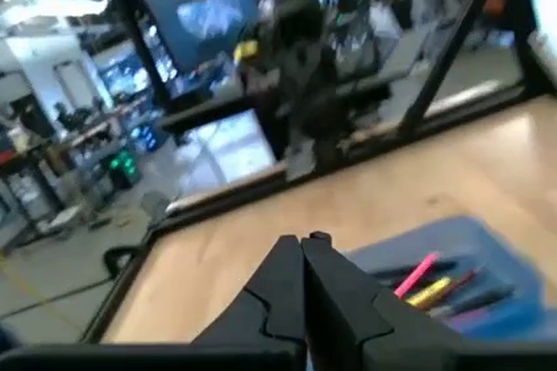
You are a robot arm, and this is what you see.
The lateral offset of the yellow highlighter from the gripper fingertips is 0.141 metres right.
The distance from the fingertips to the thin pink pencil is 0.350 metres.
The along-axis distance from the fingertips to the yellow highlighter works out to 0.223 metres.
